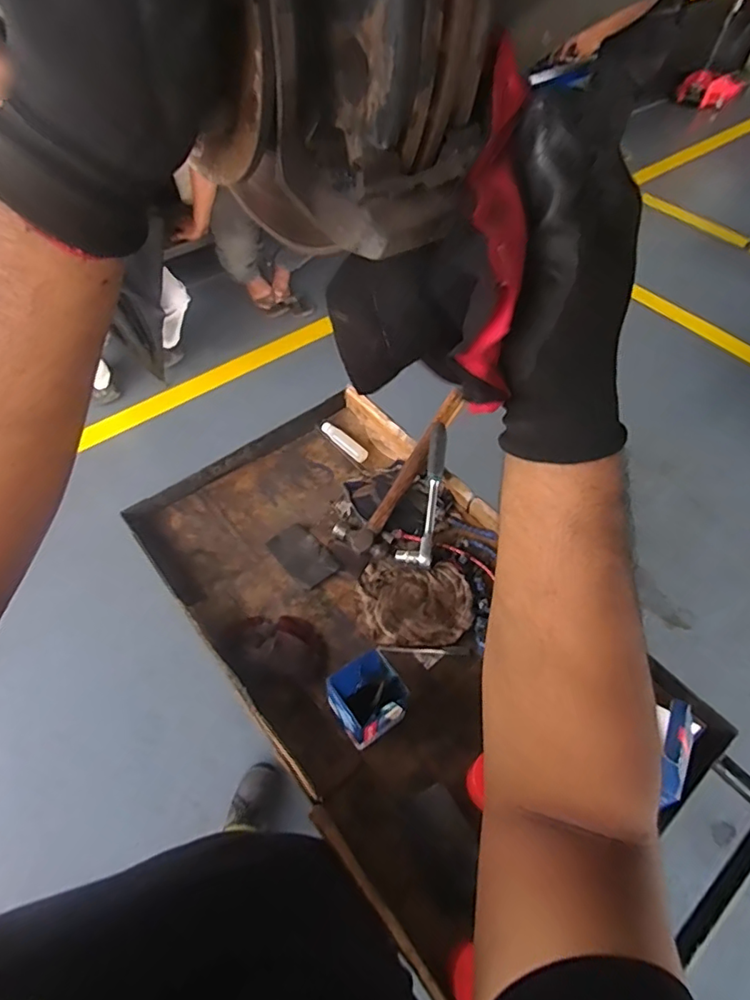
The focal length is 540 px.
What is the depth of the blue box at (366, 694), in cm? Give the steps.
Opposite edges: (345, 664), (391, 730)
Physical size across the view ~ 9.8 cm
Apparent size = sqrt((391 - 345)**2 + (730 - 664)**2) = 80 px
Distance = focal length * physical size / apparent size = 540 * 9.8 / 80 = 66.2 cm
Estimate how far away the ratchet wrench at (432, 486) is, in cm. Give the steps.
Opposite edges: (444, 425), (404, 563)
Physical size across the view ~ 22.9 cm
Apparent size = sqrt((444 - 404)**2 + (563 - 425)**2) = 144 px
Distance = focal length * physical size / apparent size = 540 * 22.9 / 144 = 85.9 cm
